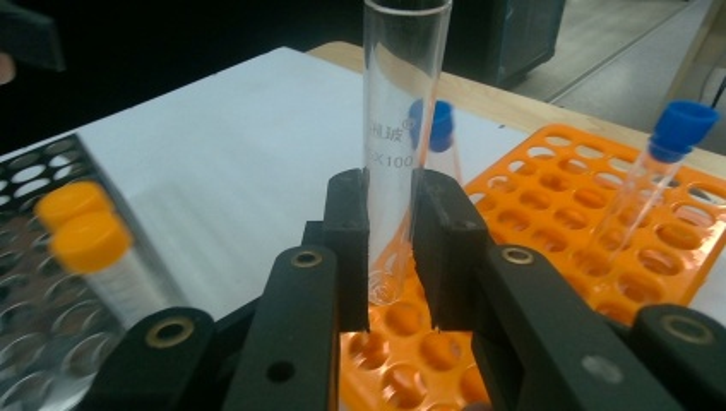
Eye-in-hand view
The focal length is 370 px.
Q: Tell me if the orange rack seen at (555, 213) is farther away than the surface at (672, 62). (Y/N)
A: N
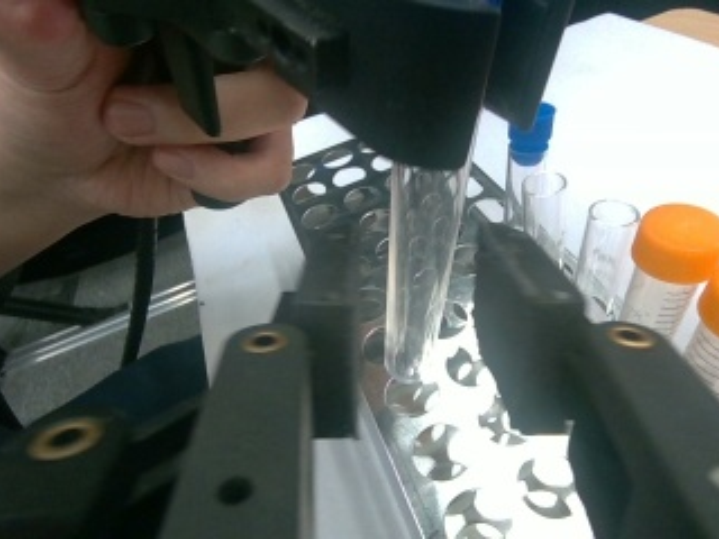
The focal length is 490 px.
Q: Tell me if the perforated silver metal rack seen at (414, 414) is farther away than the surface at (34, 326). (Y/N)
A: N
